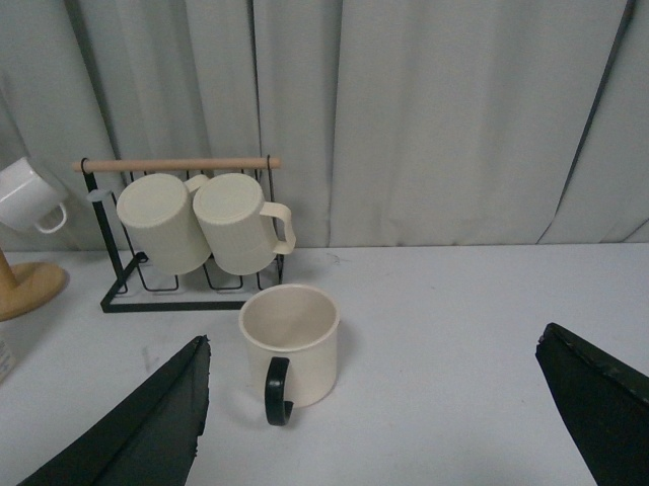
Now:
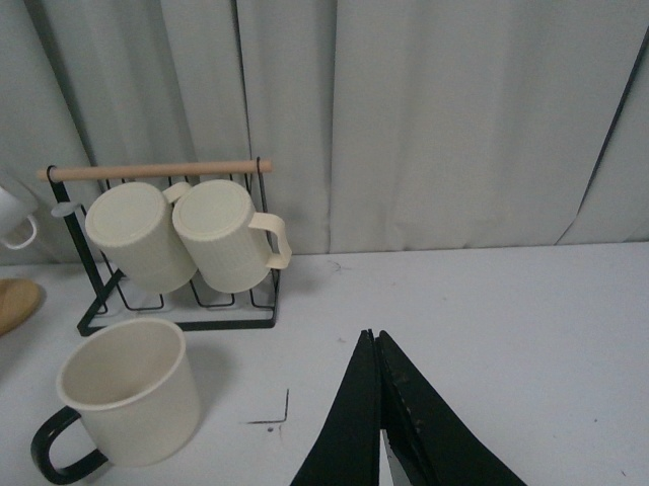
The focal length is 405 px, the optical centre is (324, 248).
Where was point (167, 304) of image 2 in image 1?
[181, 286]
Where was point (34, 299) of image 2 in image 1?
[60, 280]
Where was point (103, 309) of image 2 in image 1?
[124, 289]
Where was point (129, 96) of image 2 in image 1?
[155, 99]
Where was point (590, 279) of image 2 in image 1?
[566, 274]
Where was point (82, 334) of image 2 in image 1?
[104, 311]
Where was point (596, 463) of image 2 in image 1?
[557, 422]
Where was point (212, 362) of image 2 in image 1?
[222, 337]
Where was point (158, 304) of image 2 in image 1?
[173, 286]
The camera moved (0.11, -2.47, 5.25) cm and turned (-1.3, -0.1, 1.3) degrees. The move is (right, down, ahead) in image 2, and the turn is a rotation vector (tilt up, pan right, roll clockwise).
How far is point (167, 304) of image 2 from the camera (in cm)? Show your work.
In image 1: (181, 286)
Lens distortion: small
Without the rotation = (181, 286) rotated by (1.3, 0.1, -1.3) degrees = (183, 280)
Shift in y = 280 - 304 = -24 px
Pixels from centre = 280 - 248 = 32 px
Depth = (focal length * move down - pixels from centre * move ahead) / shift = (405 * (-2.47) - 32 * 5.25) / (-24) = (-1000.35 - 168) / (-24) = -1168.35 / (-24) = 48.7 cm
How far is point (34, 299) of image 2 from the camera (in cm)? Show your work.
In image 1: (60, 280)
Lens distortion: small
Without the rotation = (60, 280) rotated by (1.3, 0.1, -1.3) degrees = (62, 277)
Shift in x = 62 - 34 = 28 px
Pixels from centre = 62 - 324 = -262 px
Depth = (focal length * move right - pixels from centre * move ahead) / shift = (405 * 0.11 - (-262) * 5.25) / 28 = (44.55 - (-1375.5)) / 28 = 1420.05 / 28 = 50.7 cm
